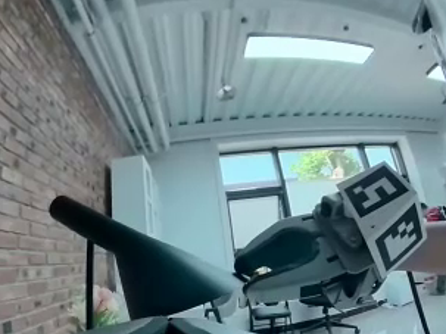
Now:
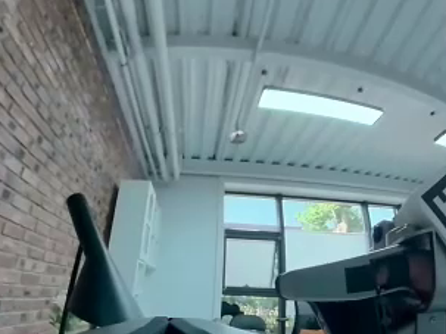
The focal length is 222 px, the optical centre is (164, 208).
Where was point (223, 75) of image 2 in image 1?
[200, 29]
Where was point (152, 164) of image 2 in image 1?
[139, 137]
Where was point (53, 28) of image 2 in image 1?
[5, 5]
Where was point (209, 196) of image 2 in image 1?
[204, 161]
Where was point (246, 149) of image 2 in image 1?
[235, 105]
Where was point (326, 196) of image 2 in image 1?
[321, 143]
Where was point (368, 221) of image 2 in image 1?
[367, 163]
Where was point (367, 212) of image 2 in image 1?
[364, 154]
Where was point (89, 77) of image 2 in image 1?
[55, 53]
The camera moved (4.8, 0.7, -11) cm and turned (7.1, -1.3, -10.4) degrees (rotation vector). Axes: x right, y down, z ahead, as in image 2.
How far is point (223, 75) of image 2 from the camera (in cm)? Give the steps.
Match in image 1: (200, 29)
Lens distortion: too large to triangulate
Estimated depth ≈ 189.7 cm
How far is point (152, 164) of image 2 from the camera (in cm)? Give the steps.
Match in image 1: (139, 137)
Lens distortion: small
Corrected for the turn = (139, 137) rotated by (-7.1, 1.3, 10.4) degrees = (155, 164)
Shift in x = 155 − 152 = 3 px, too small to triangulate
Estimated depth ≈ 284.7 cm
